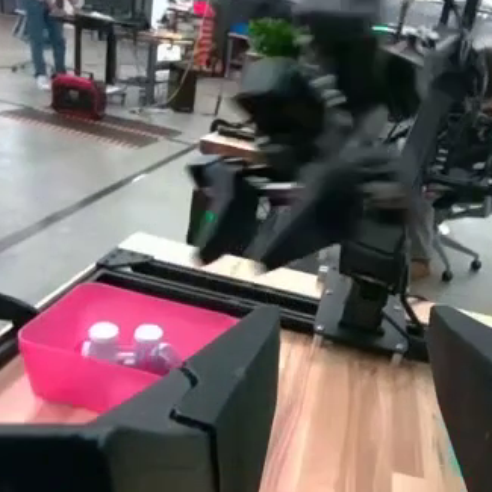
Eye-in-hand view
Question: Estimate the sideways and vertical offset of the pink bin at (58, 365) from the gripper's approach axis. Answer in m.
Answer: Left 0.252m / down 0.204m.

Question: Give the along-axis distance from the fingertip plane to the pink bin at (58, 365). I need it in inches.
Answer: 11.4in.

